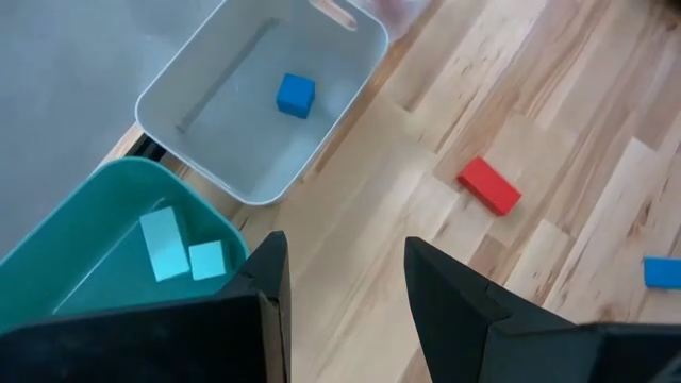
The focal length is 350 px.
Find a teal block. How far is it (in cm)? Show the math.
Location: (160, 223)
Opposite edges: (156, 211), (174, 276)
Size in the image = √((174 - 156)² + (276 - 211)²) = 67 px
Physical size ≈ 6.0 cm
Distance = focal length × physical size / size in the image = 350 × 6.0 / 67 = 31.3 cm
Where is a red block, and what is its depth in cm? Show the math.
Location: (481, 180)
Opposite edges: (466, 166), (511, 208)
Size in the image = √((511 - 466)² + (208 - 166)²) = 62 px
Physical size ≈ 6.2 cm
Distance = focal length × physical size / size in the image = 350 × 6.2 / 62 = 35.0 cm
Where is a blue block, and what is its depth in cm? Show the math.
Location: (296, 88)
Opposite edges: (290, 114), (301, 77)
Size in the image = √((301 - 290)² + (114 - 77)²) = 39 px
Physical size ≈ 3.9 cm
Distance = focal length × physical size / size in the image = 350 × 3.9 / 39 = 35.0 cm
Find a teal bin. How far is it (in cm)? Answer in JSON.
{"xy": [77, 270], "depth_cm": 31.0}
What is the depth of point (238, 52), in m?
0.353
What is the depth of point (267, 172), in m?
0.347
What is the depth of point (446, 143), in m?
0.369
